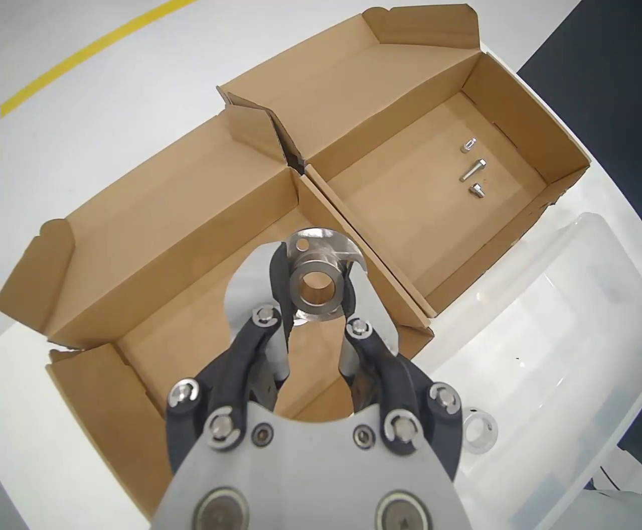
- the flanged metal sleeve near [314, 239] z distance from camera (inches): 5
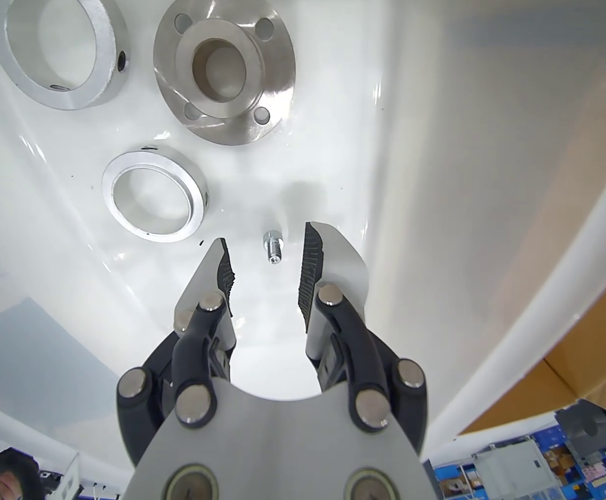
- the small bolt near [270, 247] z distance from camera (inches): 5
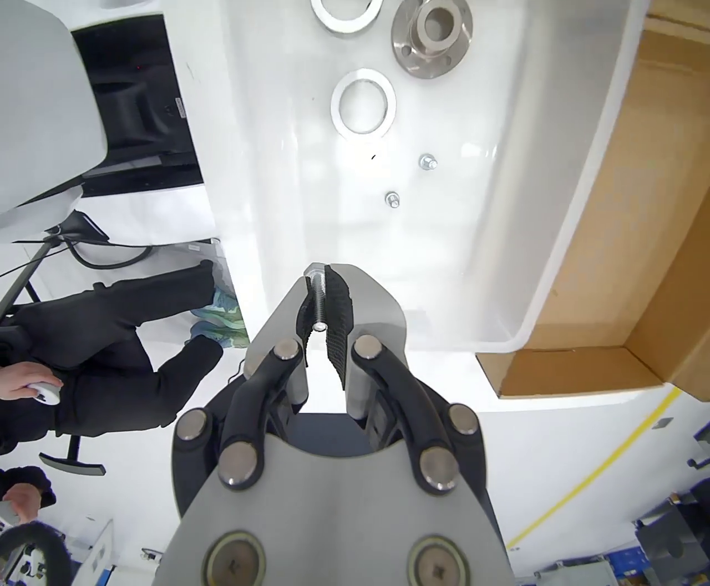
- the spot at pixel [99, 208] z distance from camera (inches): 23
